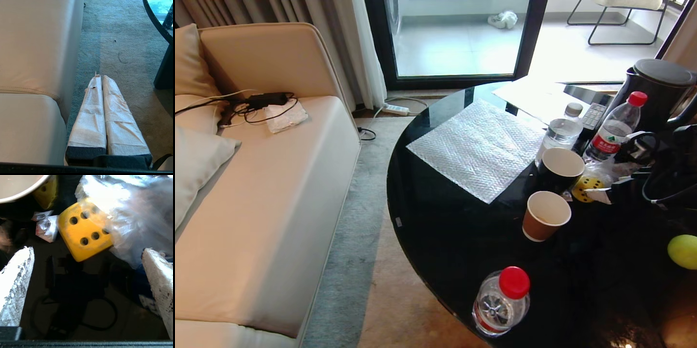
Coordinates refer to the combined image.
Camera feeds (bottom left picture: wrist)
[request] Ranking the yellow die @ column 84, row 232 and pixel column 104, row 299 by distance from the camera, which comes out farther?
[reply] pixel column 104, row 299
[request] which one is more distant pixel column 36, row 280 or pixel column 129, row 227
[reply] pixel column 36, row 280
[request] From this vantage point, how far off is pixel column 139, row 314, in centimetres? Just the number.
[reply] 20.4
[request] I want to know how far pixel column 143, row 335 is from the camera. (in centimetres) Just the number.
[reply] 20.3
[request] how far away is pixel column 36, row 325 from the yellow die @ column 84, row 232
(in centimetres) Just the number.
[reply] 13.1
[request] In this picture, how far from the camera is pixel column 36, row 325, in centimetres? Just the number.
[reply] 19.0
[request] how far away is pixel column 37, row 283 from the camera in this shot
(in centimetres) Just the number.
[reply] 19.3
